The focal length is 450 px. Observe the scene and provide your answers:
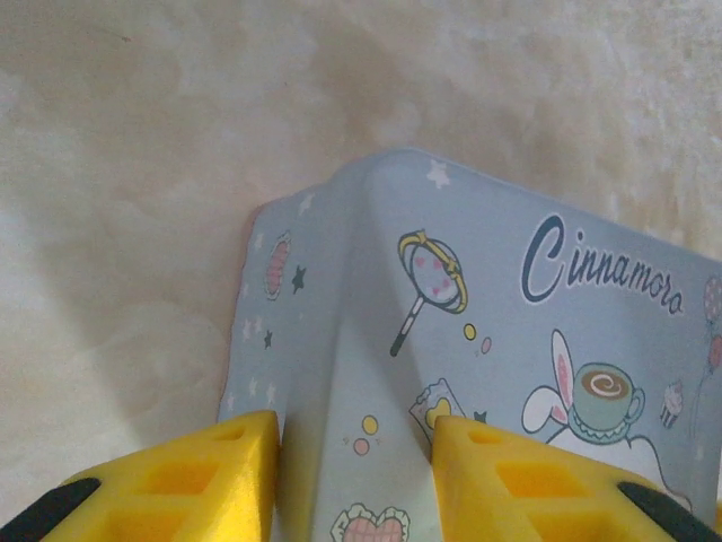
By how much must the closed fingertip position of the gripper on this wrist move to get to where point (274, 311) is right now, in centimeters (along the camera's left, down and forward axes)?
(2.1, -2.5, 1.8)

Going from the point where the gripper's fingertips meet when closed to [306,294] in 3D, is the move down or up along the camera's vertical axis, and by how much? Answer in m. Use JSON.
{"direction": "up", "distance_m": 0.030}

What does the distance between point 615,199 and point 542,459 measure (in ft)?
0.784

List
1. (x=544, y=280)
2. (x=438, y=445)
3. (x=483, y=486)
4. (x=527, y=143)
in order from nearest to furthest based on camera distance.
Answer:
(x=483, y=486)
(x=438, y=445)
(x=544, y=280)
(x=527, y=143)

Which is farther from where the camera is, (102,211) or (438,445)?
(102,211)

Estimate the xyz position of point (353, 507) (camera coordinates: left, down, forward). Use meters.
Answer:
(0.000, 0.043, 0.082)

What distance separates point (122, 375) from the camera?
13.0cm

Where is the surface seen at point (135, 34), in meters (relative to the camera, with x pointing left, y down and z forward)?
(0.065, -0.071, 0.130)

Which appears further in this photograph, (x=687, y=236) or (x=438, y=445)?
(x=687, y=236)

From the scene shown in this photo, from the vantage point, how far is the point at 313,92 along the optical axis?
0.160 metres

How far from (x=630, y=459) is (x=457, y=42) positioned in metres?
0.175

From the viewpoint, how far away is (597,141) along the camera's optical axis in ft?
0.824

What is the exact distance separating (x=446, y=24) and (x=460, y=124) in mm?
43

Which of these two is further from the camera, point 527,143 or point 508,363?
point 527,143

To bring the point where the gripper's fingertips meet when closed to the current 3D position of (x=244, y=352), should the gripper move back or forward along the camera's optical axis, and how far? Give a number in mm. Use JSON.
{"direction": "forward", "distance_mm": 36}

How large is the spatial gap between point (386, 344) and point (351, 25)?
0.445 ft

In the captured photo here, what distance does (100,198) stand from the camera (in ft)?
0.414

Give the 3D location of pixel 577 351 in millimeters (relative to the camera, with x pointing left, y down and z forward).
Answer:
(-60, 21, 118)

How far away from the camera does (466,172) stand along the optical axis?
0.099 meters

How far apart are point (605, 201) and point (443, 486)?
228 mm

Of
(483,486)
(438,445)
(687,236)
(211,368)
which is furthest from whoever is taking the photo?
(687,236)

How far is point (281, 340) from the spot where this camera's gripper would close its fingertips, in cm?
2.8

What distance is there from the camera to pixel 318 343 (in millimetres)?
87

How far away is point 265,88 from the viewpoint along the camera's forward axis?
15.1 centimetres

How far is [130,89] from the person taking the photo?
13.0cm

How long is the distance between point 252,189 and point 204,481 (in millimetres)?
100

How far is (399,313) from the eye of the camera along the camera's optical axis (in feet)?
0.287
